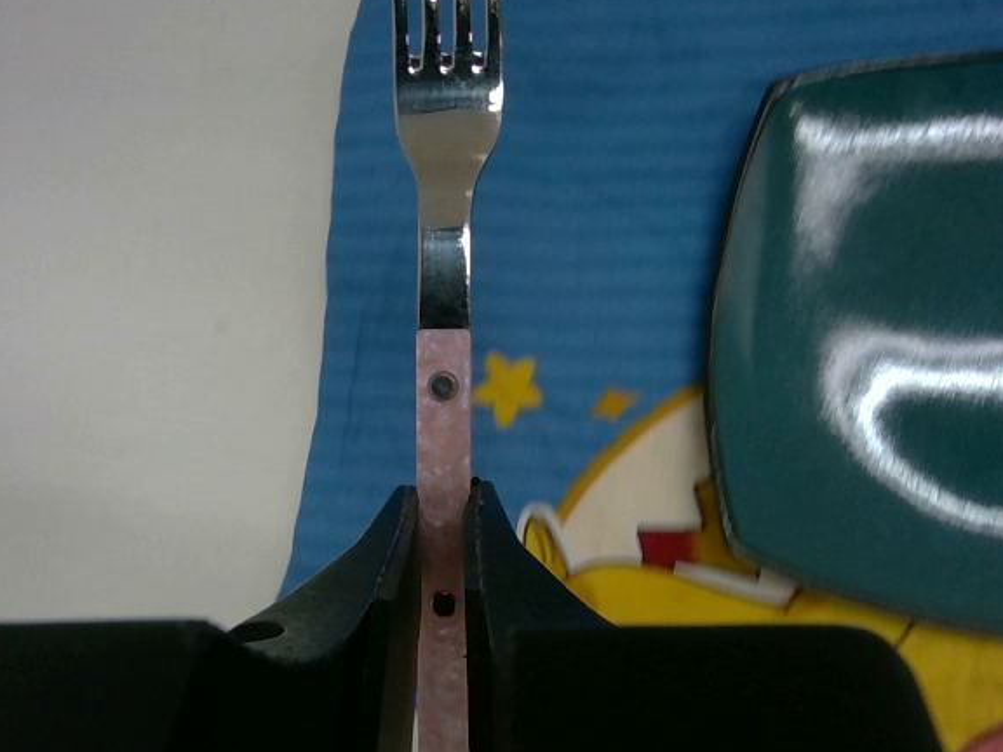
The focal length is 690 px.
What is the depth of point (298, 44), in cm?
32.0
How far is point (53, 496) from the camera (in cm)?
32.1
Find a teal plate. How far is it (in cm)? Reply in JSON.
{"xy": [869, 359], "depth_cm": 21.7}
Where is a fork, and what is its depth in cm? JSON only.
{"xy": [446, 93], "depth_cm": 14.5}
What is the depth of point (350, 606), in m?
0.082
